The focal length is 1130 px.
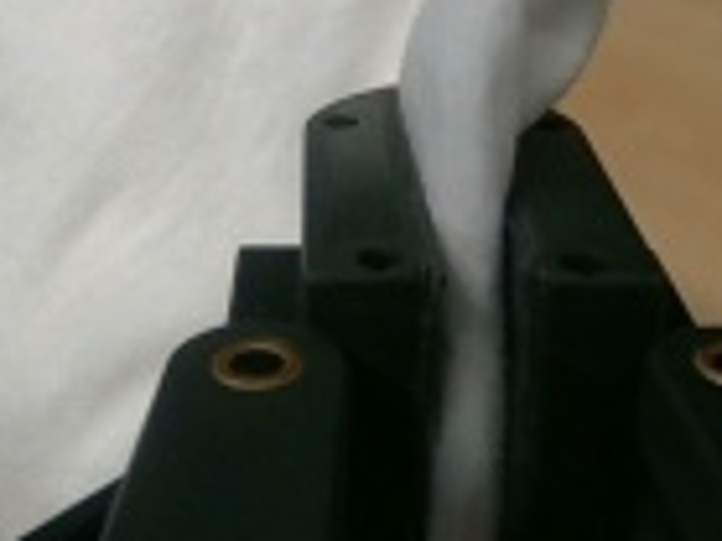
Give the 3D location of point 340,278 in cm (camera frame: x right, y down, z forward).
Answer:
(-0.2, 0.0, 8.1)

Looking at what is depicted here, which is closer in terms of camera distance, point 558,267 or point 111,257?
point 558,267

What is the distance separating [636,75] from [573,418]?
0.238 meters

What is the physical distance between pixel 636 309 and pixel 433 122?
0.031 m

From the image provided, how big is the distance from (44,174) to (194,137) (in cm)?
2.5

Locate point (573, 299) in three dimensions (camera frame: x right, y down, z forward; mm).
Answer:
(15, 2, 81)

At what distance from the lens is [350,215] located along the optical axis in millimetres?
90

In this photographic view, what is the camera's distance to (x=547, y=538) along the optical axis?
0.284 ft

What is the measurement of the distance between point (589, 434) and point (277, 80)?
79 millimetres

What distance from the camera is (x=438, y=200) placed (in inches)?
3.82

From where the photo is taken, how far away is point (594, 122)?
29.6 cm

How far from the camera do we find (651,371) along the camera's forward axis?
0.078 meters

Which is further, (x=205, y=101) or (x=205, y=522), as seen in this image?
(x=205, y=101)

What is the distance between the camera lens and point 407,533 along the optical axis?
89 millimetres

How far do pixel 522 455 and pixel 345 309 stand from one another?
1.7 cm

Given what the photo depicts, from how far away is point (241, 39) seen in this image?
0.154m

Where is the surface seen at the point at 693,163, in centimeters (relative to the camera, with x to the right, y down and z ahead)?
(8.2, -2.7, 28.1)

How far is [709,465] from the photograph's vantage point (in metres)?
0.069

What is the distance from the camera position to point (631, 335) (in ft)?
0.268

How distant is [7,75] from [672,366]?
0.394 ft
